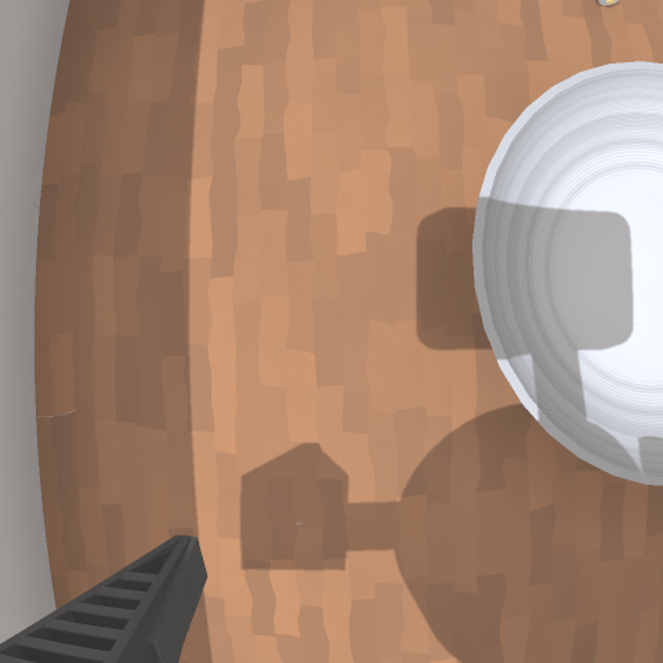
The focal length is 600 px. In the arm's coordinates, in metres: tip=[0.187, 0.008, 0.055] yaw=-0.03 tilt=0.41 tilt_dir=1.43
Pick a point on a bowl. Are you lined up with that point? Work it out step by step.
Bowl: pixel (656, 274)
Where the gripper would land: (420, 481)
Error right in the image ≈ 0.089 m
Error up in the image ≈ 0.071 m
Image right, in the arm's axes = (cos(yaw), sin(yaw)) = (cos(-0.03), sin(-0.03)) = (1.000, -0.030)
Image up, in the arm's axes = (-sin(yaw), cos(yaw)) = (0.030, 1.000)
Move = error right · image right + error up · image up = 0.089 · (1.000, -0.030) + 0.071 · (0.030, 1.000) = (0.091, 0.068) m
Goal = tip + move = (0.187, 0.008) + (0.091, 0.068) = (0.278, 0.076) m
Distance to move = √(0.091² + 0.068²) = 0.114 m
Lined up (within 0.02 m)? 0.114 ≥ 0.02, so no
